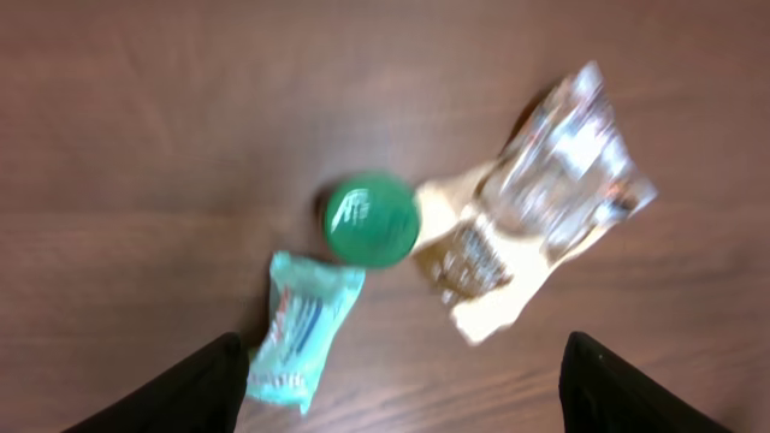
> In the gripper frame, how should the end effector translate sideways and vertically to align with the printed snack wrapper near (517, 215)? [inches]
In the gripper's frame, pointing the fingers straight at the printed snack wrapper near (517, 215) calls for a shift of 4.5 in to the right and 2.9 in down.
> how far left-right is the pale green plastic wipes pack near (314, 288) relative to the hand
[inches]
To line the gripper up with the pale green plastic wipes pack near (314, 288), it needs to move 2.3 in to the left.
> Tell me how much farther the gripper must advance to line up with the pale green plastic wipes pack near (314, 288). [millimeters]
The along-axis distance from the fingertips to the pale green plastic wipes pack near (314, 288) works out to 185 mm.
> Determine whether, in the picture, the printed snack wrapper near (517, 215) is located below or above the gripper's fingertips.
The printed snack wrapper near (517, 215) appears above the gripper's fingertips in the picture.
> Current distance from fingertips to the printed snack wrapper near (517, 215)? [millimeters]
Right now, the printed snack wrapper near (517, 215) is 270 mm from the gripper tips.
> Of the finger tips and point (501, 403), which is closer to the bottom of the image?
Point (501, 403) is closer to the bottom edge than the finger tips.
